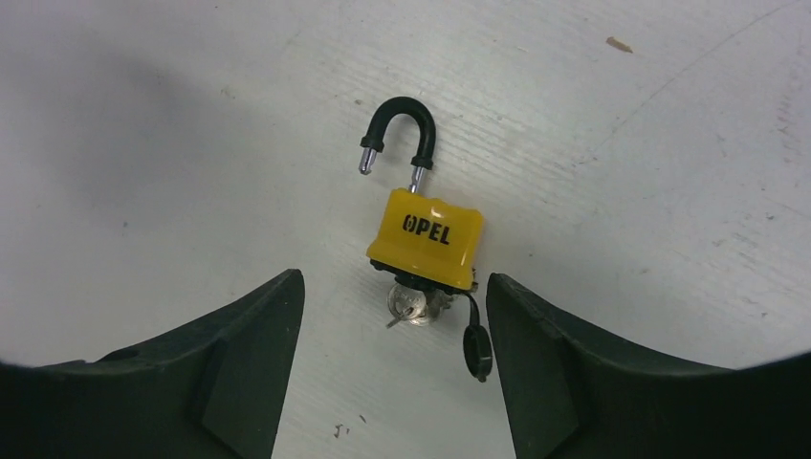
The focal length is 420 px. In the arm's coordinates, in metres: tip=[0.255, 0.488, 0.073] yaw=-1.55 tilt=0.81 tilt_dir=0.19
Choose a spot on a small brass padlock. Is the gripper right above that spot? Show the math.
Small brass padlock: at (424, 248)
Going straight down, the gripper lands at: (409, 263)
Offset right in the image ≈ 0.006 m
Offset up in the image ≈ 0.007 m
Image right, in the arm's axes = (cos(yaw), sin(yaw)) = (cos(-1.55), sin(-1.55)) = (0.021, -1.000)
Image up, in the arm's axes = (-sin(yaw), cos(yaw)) = (1.000, 0.021)
Move = offset right × image right + offset up × image up = 0.006 × (0.021, -1.000) + 0.007 × (1.000, 0.021) = (0.007, -0.006) m
Goal = tip + move = (0.255, 0.488) + (0.007, -0.006) = (0.262, 0.482) m
Length of the move = √(0.007² + (-0.006)²) = 0.009 m
Lined up (within 0.02 m)? 0.009 < 0.02, so yes
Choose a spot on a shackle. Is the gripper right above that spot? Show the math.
Shackle: at (401, 105)
Going straight down, the gripper lands at: (409, 263)
Offset right in the image ≈ -0.007 m
Offset up in the image ≈ 0.073 m
Image right, in the arm's axes = (cos(yaw), sin(yaw)) = (cos(-1.55), sin(-1.55)) = (0.021, -1.000)
Image up, in the arm's axes = (-sin(yaw), cos(yaw)) = (1.000, 0.021)
Move = offset right × image right + offset up × image up = -0.007 × (0.021, -1.000) + 0.073 × (1.000, 0.021) = (0.073, 0.009) m
Goal = tip + move = (0.255, 0.488) + (0.073, 0.009) = (0.328, 0.497) m
Length of the move = √(0.073² + 0.009²) = 0.074 m
Lined up (within 0.02 m)? 0.074 ≥ 0.02, so no
